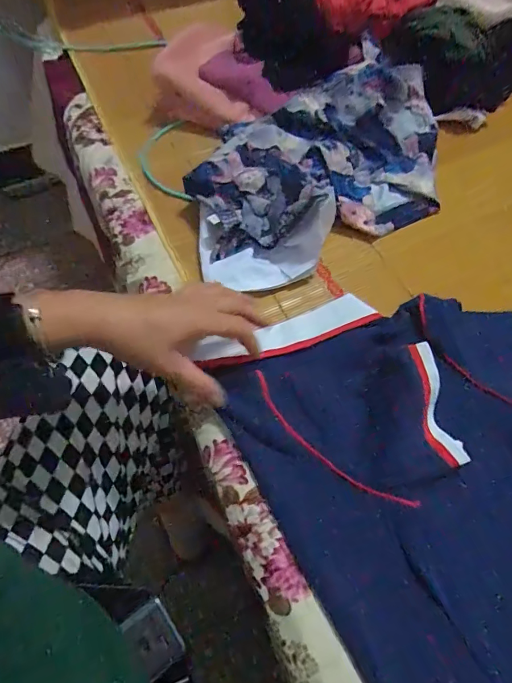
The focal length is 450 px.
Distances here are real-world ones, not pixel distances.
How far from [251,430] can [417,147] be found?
479mm

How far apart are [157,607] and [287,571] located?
112 millimetres

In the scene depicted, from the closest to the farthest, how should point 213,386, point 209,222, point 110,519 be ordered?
point 213,386
point 110,519
point 209,222

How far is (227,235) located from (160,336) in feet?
0.715

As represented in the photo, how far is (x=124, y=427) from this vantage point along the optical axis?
48.1 centimetres

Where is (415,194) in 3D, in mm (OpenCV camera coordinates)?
(220, -203, 614)

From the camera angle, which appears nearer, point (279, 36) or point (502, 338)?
point (502, 338)

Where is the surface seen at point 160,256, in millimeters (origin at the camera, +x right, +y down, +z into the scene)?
(-119, -106, 555)

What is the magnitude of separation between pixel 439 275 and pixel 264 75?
0.399 meters

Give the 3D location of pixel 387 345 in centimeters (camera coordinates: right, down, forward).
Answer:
(13.8, 0.4, 46.7)

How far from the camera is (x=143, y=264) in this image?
0.560 metres

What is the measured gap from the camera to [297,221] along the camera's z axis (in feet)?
1.757

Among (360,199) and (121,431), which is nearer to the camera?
(121,431)

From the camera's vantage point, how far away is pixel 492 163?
0.663m

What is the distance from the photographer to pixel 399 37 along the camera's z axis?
67.8 centimetres

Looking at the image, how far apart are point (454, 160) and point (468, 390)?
0.377m

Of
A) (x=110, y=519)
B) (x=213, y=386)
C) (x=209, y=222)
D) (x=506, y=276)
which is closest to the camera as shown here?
(x=213, y=386)

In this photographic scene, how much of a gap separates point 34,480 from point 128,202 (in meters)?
0.372

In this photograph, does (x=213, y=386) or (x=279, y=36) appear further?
(x=279, y=36)

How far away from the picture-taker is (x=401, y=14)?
0.676 meters

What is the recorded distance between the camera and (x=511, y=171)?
659 mm

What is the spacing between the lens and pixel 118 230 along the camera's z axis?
0.589 m

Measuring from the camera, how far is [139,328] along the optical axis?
0.360 metres
